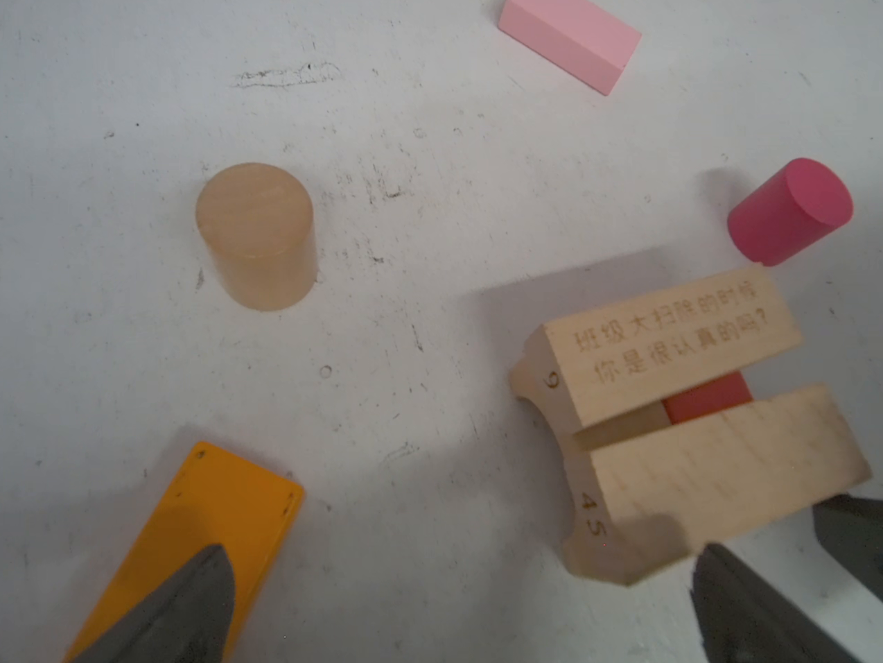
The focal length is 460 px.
If an outpainting tool extended the scene outward past the orange bar at pixel (226, 518), away from the pink bar at pixel (567, 32), which border would grow, right or left?
left

Turned a quarter turn clockwise, would the tan cylinder at pixel (256, 233) sit above the pink bar at pixel (567, 32) in the picture?
yes

Suppose you stand behind the camera facing the same way. Which shoulder, right or left, is the tan cylinder at pixel (256, 233) farther from?
right

If the camera rolled a half turn around its lens axis, which side of the image would the orange bar at pixel (226, 518) be on, left or right?
right

Leaving out the nearer of the pink bar at pixel (567, 32) and the tan cylinder at pixel (256, 233) to the camera, is the tan cylinder at pixel (256, 233) the one left?
no

